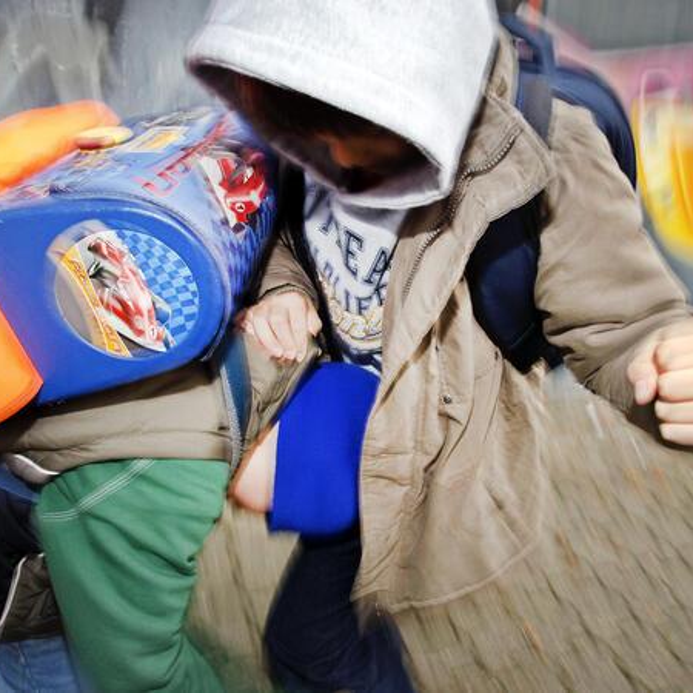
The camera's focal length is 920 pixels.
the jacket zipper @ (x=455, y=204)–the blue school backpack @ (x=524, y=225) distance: 0.082 m
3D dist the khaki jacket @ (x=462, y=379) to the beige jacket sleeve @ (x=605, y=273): 0.192 m
